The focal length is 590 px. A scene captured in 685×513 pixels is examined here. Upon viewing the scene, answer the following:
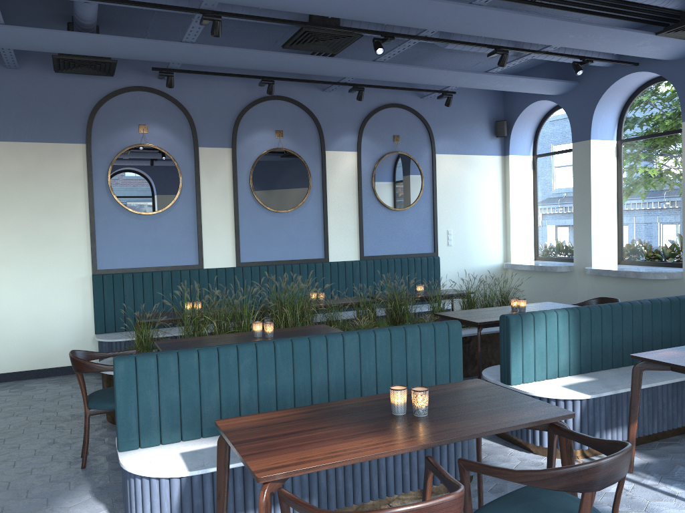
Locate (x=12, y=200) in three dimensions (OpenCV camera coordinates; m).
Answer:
(-3.69, -0.62, 6.62)

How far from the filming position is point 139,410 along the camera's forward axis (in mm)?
3161

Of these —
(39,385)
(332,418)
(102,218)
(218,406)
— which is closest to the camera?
(332,418)

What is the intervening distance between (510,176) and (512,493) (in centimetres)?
748

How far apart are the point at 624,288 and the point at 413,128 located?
3615mm

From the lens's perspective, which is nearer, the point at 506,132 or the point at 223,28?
the point at 223,28

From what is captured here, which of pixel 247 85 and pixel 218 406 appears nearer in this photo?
pixel 218 406

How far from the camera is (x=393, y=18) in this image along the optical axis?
16.6ft

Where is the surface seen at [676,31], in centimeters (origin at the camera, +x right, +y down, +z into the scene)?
(331, -223, 588)

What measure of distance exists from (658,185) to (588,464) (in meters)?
6.55

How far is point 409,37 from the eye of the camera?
582 centimetres

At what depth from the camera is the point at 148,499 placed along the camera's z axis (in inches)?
114

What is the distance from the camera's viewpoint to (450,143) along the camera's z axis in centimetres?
898

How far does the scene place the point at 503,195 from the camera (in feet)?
30.9

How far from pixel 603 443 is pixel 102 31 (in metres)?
6.60

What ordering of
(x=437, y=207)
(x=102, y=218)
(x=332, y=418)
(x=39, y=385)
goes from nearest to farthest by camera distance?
(x=332, y=418), (x=39, y=385), (x=102, y=218), (x=437, y=207)

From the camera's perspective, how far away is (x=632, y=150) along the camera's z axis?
25.7ft

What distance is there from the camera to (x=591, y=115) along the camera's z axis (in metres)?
7.81

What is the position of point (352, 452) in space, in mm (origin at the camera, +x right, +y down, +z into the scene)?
(39, 736, 2225)

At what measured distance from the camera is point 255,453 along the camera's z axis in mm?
2241

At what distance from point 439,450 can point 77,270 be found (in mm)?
5120

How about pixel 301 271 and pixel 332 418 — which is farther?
pixel 301 271

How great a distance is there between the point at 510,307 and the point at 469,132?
3.96 metres
